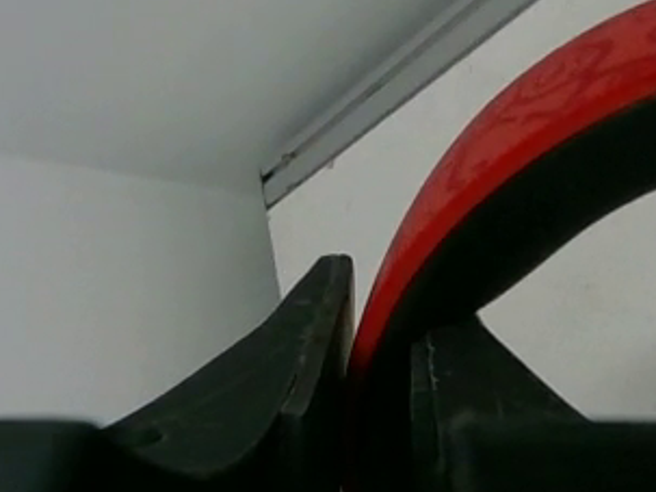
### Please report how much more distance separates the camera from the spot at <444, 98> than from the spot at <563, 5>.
7.4 centimeters

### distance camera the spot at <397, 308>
10.8 centimeters

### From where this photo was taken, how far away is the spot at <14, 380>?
65.3 centimeters

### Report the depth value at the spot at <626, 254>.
44.1 centimeters

